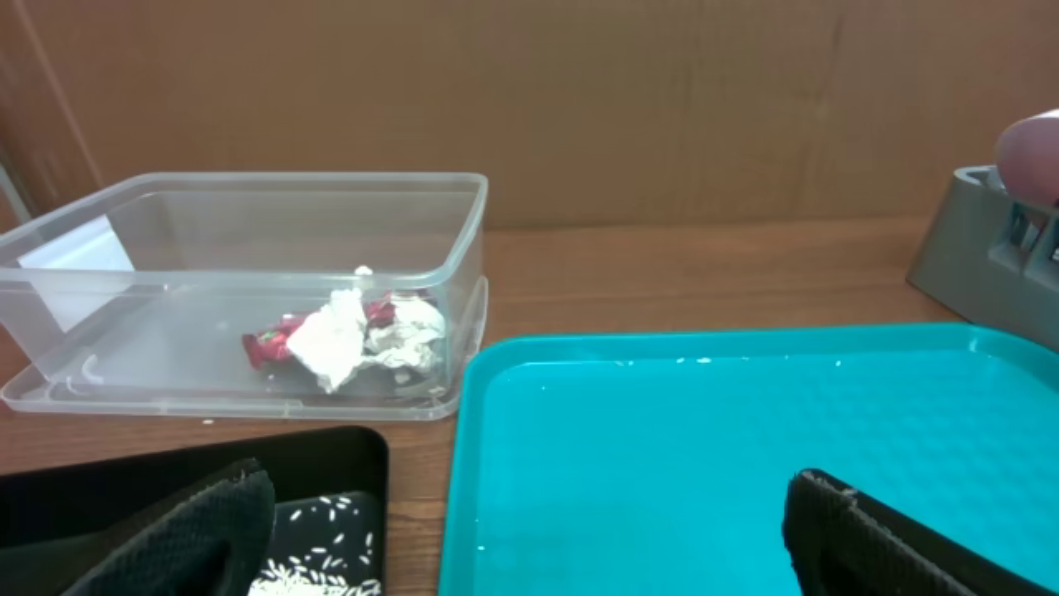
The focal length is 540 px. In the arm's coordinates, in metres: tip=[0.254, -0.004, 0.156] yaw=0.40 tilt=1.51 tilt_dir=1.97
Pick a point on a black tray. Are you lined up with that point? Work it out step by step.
Black tray: at (68, 502)
Where the gripper would land if lowered vertically: below the image
Offset right in the image ≈ -0.235 m
Offset up in the image ≈ 0.117 m
Image right, in the arm's axes = (cos(yaw), sin(yaw)) = (cos(0.40), sin(0.40)) = (0.921, 0.389)
Image up, in the arm's axes = (-sin(yaw), cos(yaw)) = (-0.389, 0.921)
Move = offset right × image right + offset up × image up = -0.235 × (0.921, 0.389) + 0.117 × (-0.389, 0.921) = (-0.262, 0.016) m
New position = tip + move = (0.254, -0.004) + (-0.262, 0.016) = (-0.008, 0.012) m
Distance to move = √((-0.262)² + 0.016²) = 0.262 m
Lined up (within 0.02 m)? 0.262 ≥ 0.02, so no
